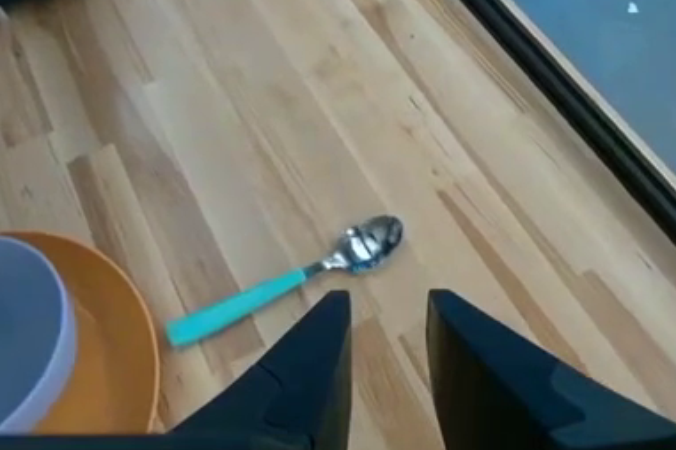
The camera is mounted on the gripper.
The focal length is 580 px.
Operator: In order to align with the teal handle, should the arm translate left or right?
Robot: left
Operator: What vertical jog, in the gripper frame, puts the fingertips in line with the teal handle? In cm, please. Just the number. Use signs: + is up.
Robot: -16.8
Operator: Please estimate the fingertips' distance from the spoon at (368, 241). In cm, please. Just the number.
Robot: 35.0
Operator: How far forward must the end effector still travel before its fingertips draw level with the teal handle? In cm, please. Just the number.
Robot: 27.5
